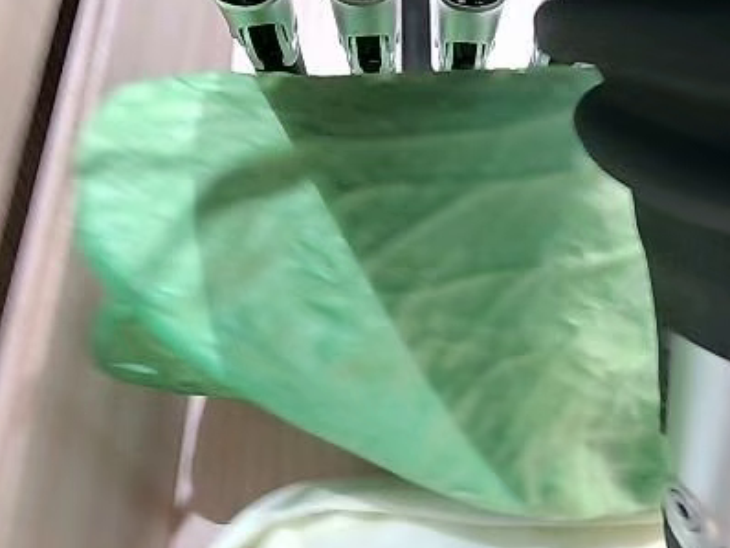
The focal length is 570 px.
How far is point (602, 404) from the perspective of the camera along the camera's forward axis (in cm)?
9.4

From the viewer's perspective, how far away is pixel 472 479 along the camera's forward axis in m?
0.096

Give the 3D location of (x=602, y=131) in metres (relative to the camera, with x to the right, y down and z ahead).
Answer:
(0.027, -0.016, 0.063)

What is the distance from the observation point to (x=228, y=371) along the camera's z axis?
101 mm

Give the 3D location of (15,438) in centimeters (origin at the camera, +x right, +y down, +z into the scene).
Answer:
(-5.3, 2.5, 9.6)

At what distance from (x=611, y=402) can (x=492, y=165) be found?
0.045 meters

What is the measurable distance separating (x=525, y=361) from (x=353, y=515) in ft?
0.194

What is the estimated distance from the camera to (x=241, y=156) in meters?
0.103

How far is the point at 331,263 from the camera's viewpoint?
101 mm

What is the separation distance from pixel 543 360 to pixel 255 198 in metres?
0.057

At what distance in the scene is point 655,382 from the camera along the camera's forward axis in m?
0.094

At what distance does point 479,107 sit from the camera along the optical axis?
97mm

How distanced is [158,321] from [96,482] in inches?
1.41

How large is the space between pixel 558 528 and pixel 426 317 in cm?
5.5

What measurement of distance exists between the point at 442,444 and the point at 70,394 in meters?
0.065

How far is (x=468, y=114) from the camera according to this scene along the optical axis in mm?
97

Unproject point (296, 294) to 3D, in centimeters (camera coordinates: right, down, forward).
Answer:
(-1.2, 0.3, 10.0)

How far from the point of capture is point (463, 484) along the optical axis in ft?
0.315
